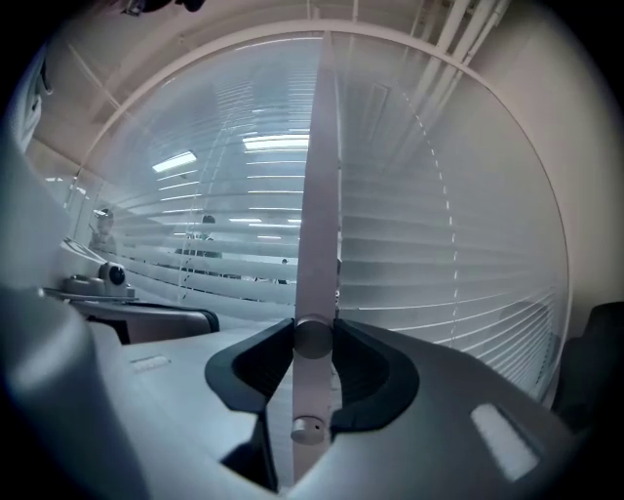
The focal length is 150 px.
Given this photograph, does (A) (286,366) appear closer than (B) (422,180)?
Yes

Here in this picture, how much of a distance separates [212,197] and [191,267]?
0.315ft

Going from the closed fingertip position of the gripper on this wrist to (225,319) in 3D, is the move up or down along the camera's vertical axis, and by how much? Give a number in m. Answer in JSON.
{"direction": "down", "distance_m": 0.031}

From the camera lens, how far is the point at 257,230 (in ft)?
0.528

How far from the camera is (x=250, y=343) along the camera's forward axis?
6.4cm

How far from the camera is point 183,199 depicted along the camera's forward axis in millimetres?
175

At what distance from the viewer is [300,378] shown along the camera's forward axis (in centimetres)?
9.4

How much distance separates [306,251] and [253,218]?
92 millimetres

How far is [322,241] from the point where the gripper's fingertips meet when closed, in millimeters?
59

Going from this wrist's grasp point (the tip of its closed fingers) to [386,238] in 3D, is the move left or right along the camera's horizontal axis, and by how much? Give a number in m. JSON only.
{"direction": "right", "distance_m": 0.084}

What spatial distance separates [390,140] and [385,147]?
0.073 feet

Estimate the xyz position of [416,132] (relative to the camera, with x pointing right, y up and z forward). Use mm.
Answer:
(170, 188, 177)

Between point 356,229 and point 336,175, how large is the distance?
58 mm

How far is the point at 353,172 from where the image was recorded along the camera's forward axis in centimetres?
16.2

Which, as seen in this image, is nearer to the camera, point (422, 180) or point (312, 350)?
point (312, 350)

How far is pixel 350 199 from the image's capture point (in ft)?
0.509

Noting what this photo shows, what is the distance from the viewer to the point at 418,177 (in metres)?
0.160

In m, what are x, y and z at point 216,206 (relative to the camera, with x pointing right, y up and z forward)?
(-0.126, 0.052, 0.169)

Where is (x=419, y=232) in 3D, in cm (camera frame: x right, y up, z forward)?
(12.1, 1.5, 14.7)

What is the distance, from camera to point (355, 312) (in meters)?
0.134

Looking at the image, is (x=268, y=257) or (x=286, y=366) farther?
(x=268, y=257)

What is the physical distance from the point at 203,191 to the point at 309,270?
0.635 feet

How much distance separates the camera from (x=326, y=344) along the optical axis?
0.314ft

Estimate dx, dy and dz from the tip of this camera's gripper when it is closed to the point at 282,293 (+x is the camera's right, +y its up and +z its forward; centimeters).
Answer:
(-2.6, 0.4, 4.1)
